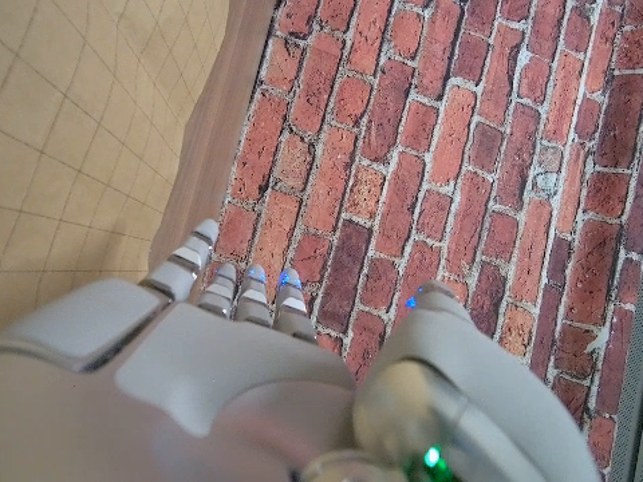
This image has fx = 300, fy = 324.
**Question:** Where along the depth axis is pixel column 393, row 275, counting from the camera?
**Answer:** The depth is 565 millimetres.

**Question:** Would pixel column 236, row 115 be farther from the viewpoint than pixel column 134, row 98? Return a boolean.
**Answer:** true

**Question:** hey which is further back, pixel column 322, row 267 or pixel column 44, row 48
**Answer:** Pixel column 322, row 267.

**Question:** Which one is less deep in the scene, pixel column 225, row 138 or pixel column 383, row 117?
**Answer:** Pixel column 225, row 138 is nearer the lens.

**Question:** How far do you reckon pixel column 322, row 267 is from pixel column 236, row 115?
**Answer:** It's about 275 millimetres.

